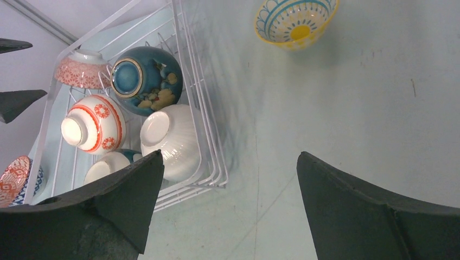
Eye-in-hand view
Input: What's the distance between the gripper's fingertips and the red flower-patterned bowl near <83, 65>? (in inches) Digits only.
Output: 17.3
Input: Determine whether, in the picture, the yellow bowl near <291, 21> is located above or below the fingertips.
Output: above
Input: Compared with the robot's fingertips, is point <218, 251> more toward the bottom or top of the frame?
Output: bottom
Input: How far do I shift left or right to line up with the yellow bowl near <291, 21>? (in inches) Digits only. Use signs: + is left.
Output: -4.0
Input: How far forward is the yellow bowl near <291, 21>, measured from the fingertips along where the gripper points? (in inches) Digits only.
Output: 12.1
